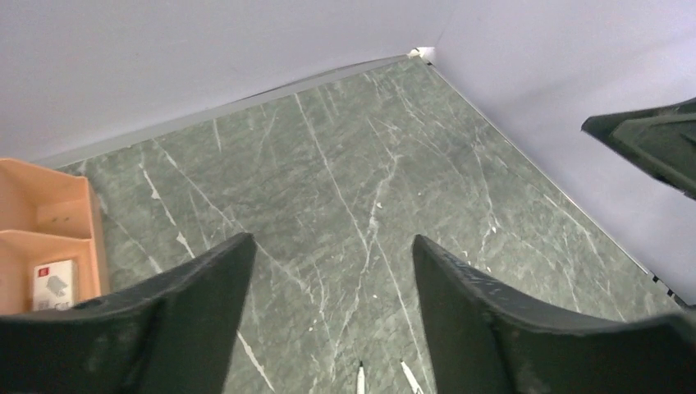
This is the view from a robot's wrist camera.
is the spot at (77,258) further away than 7.4 inches from cam
Answer yes or no.

Yes

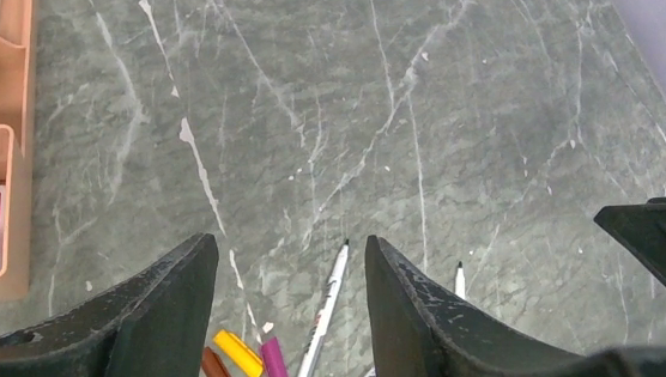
is the spot at (655,91) further away than 40 inches from cam
Answer yes or no.

No

